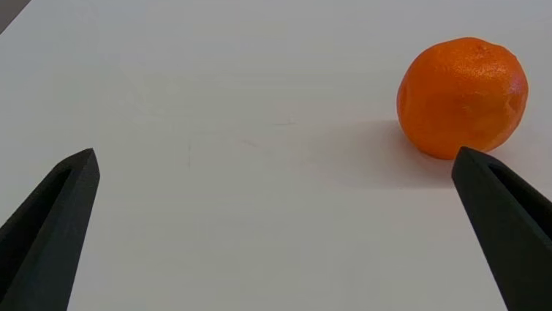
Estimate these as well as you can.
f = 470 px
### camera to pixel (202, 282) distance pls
Its depth is about 24.0 cm.

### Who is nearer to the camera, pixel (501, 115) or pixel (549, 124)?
Going with pixel (501, 115).

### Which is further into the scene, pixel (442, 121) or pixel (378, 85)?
Pixel (378, 85) is deeper.

